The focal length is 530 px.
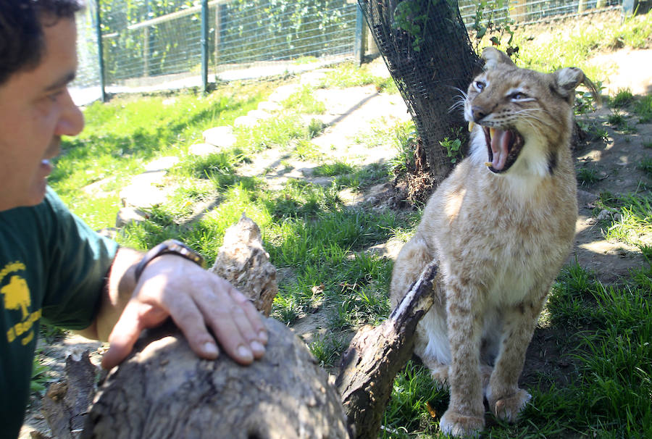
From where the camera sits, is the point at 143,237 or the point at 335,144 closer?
the point at 143,237

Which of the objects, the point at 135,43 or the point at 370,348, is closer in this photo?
the point at 370,348

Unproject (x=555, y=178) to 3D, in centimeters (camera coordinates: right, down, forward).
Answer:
(141, -25, 330)

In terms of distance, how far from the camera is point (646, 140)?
5.39 m

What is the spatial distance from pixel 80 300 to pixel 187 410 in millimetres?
1010

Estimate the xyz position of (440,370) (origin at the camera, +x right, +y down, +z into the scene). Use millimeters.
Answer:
(769, 1012, 3580)

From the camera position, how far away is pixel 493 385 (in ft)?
11.0

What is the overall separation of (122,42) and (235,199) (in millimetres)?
12111

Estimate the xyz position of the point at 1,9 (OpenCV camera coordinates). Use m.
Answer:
(-0.76, -0.49, 1.25)

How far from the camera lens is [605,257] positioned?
4.16 metres

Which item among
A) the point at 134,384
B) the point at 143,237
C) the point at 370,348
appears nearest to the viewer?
the point at 134,384

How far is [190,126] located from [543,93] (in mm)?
7194

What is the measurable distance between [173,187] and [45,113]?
17.5 feet

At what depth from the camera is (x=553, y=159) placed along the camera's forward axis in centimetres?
329

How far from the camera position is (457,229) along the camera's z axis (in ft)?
11.4

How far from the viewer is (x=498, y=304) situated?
3469 mm

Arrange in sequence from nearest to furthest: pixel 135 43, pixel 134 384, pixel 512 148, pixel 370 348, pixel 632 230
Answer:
pixel 134 384, pixel 370 348, pixel 512 148, pixel 632 230, pixel 135 43

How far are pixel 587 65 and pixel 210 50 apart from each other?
8.43m

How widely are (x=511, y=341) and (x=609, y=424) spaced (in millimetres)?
704

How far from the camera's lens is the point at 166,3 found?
15430 millimetres

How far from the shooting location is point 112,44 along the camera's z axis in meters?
15.9

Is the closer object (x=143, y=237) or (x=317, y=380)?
(x=317, y=380)

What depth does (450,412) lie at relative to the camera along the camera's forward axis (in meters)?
3.20
